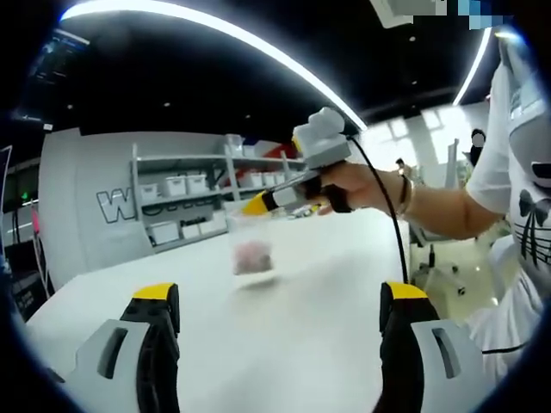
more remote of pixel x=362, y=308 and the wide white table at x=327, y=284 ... wide white table at x=327, y=284
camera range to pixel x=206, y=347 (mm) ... 132
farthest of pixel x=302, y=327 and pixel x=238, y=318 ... pixel x=238, y=318
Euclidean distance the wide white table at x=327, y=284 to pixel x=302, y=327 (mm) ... 92
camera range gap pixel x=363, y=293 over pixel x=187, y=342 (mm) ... 45
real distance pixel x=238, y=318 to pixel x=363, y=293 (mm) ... 151
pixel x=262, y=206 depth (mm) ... 249
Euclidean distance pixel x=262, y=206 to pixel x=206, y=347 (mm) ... 190
